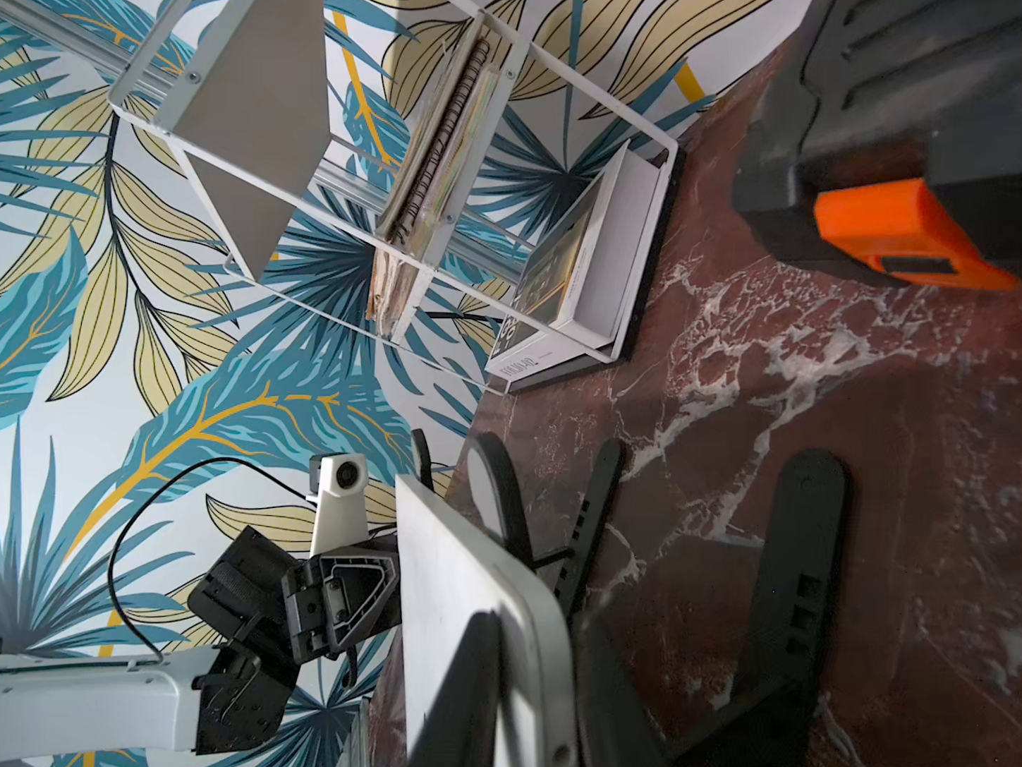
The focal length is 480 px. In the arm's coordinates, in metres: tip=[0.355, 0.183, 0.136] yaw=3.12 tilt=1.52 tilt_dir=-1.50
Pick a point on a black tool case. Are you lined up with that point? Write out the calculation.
Black tool case: at (1018, 77)
Spot straight below the gripper: (537, 636)
Offset right in the picture: about 0.127 m
Offset up in the picture: about 0.063 m
Picture right, in the arm's axes = (cos(yaw), sin(yaw)) = (cos(3.12), sin(3.12)) = (-1.000, 0.022)
Picture up, in the arm's axes = (-sin(yaw), cos(yaw)) = (-0.022, -1.000)
Move = offset right * picture right + offset up * picture up = 0.127 * (-1.000, 0.022) + 0.063 * (-0.022, -1.000) = (-0.128, -0.060) m
Target = tip + move = (0.355, 0.183) + (-0.128, -0.060) = (0.227, 0.123) m
Distance to move = sqrt((-0.128)^2 + (-0.060)^2) = 0.141 m
Lined up (within 0.02 m)? 0.141 >= 0.02, so no
